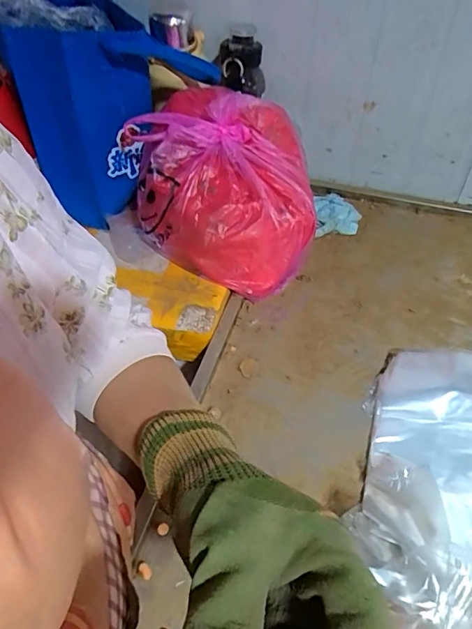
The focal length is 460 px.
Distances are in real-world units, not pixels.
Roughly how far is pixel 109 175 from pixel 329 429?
0.519m

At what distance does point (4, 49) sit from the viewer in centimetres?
65.7

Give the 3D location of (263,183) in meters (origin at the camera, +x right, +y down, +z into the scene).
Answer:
(0.039, -0.186, 0.654)

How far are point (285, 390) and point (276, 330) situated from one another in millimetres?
104

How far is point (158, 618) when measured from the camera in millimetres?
430

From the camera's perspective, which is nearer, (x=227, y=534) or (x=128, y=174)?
(x=227, y=534)

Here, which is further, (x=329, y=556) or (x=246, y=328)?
(x=246, y=328)

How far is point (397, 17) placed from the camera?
722 mm

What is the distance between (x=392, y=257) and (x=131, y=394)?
1.878 feet

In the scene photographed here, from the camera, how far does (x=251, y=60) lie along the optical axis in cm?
74.9

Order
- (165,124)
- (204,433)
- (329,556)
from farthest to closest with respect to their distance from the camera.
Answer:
(165,124), (204,433), (329,556)

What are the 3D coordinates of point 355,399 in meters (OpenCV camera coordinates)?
(0.153, 0.110, 0.593)

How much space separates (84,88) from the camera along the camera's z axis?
0.650 m

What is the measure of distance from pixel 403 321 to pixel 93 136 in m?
0.541

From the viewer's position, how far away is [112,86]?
2.149 feet

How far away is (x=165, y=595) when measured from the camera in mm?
445

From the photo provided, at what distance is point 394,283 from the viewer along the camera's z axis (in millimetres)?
732

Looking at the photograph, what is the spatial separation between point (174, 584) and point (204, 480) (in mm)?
285

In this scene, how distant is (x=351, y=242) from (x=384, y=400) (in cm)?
32.4

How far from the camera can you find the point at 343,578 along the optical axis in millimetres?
187

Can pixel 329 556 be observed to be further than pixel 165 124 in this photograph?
No

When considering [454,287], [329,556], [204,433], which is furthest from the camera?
[454,287]

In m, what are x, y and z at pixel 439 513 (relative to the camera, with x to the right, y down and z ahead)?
(0.197, 0.193, 0.449)
